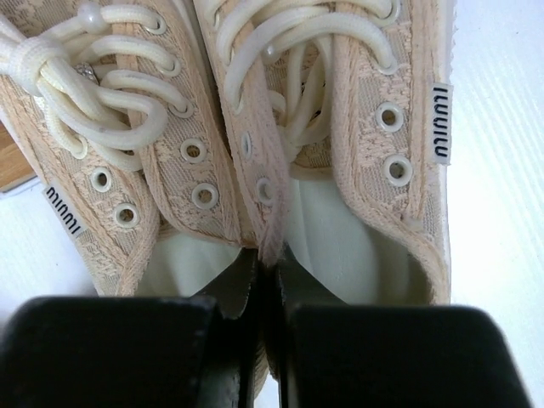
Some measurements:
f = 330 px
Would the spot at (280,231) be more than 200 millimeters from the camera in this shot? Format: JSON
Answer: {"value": false}
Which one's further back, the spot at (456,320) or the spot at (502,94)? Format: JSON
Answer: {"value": "spot at (502,94)"}
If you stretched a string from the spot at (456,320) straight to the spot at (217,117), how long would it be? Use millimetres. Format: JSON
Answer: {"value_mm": 115}
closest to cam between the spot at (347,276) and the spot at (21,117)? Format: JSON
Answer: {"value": "spot at (21,117)"}
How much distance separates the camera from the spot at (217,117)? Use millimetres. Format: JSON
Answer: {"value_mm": 130}
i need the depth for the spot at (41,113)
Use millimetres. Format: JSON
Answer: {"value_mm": 125}
